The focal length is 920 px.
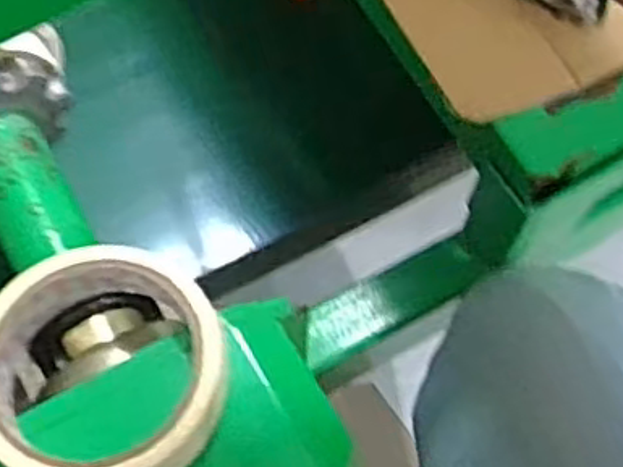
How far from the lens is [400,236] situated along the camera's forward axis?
877mm

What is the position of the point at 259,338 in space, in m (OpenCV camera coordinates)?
(-0.021, 0.043, 0.377)

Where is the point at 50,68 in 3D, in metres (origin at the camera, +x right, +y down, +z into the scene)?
(-0.130, -0.082, 0.459)

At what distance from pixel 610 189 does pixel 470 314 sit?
0.354 feet

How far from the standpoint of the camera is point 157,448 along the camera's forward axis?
31.1 cm

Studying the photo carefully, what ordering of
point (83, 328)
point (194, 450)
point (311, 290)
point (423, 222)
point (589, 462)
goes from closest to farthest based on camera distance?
point (194, 450)
point (83, 328)
point (589, 462)
point (423, 222)
point (311, 290)

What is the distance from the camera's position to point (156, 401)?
1.153 ft

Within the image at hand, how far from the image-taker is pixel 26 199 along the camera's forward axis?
0.429m

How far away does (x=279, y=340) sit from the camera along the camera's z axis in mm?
375

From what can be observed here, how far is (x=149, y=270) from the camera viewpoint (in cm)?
34.5

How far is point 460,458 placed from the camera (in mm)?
526

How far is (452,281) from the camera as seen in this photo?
0.581 metres

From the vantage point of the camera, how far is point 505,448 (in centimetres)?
51.2

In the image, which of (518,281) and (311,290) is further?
(311,290)

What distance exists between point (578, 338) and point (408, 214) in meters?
0.361

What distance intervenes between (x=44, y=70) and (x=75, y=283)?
5.49 inches

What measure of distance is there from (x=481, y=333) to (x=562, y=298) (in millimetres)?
49

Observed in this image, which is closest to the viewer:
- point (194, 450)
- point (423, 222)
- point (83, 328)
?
point (194, 450)

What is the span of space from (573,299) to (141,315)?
0.250 meters

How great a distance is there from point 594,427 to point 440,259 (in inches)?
5.56

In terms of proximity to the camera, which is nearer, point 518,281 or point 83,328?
point 83,328

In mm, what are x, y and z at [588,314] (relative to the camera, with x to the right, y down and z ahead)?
(156, 46, 525)
